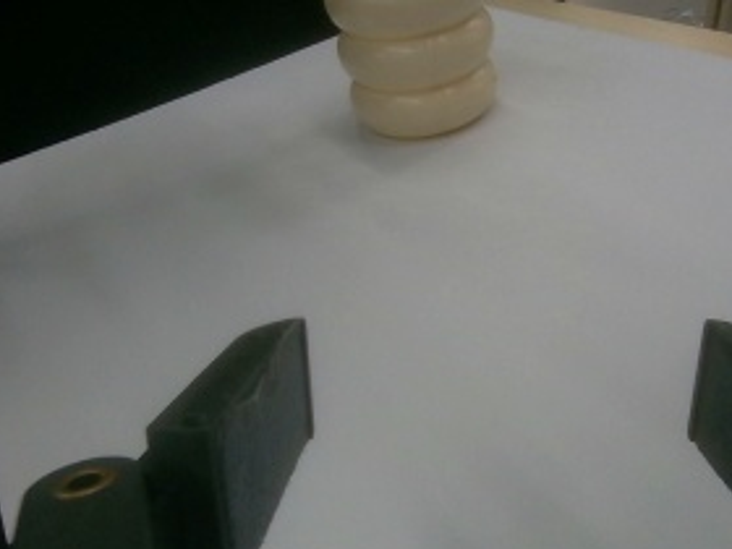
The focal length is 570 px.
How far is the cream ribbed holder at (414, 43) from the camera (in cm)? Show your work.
Physical size ≈ 9.5 cm
Opposite edges: (346, 69), (492, 69)
Size in the image = 492 - 346 = 146 px
Distance = focal length * physical size / size in the image = 570 * 9.5 / 146 = 37.1 cm
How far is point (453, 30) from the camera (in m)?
0.340
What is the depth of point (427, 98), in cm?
36.1
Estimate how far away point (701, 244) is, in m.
0.272
